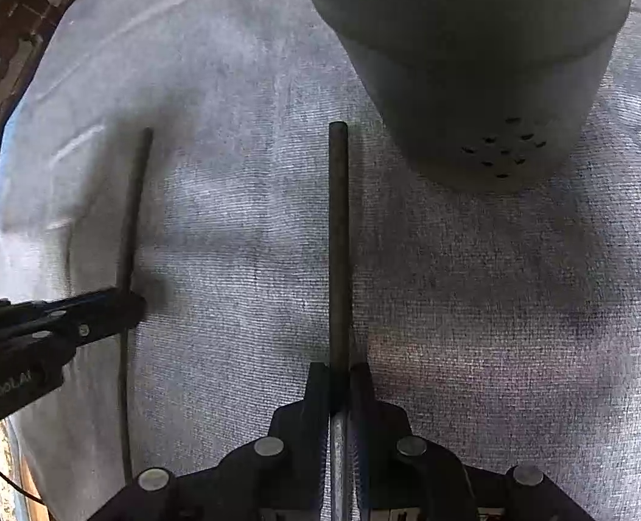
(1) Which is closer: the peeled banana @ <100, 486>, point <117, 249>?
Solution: Not in frame.
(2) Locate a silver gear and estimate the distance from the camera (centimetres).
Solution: No silver gear in view.
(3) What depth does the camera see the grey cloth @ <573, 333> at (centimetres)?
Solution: 10.1 centimetres.
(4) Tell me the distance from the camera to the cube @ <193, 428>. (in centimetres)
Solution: No cube in this image.
